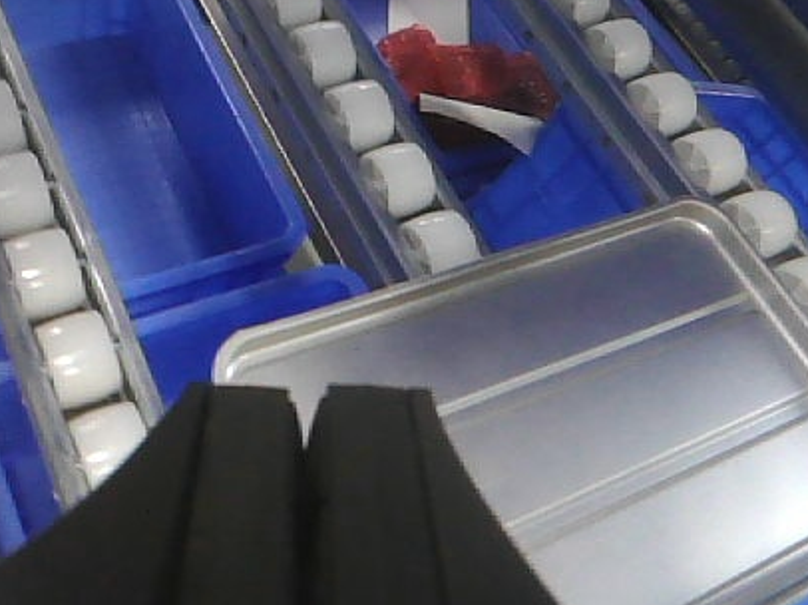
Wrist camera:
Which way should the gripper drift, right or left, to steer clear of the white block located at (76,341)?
right
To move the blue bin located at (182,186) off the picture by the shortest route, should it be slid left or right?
left
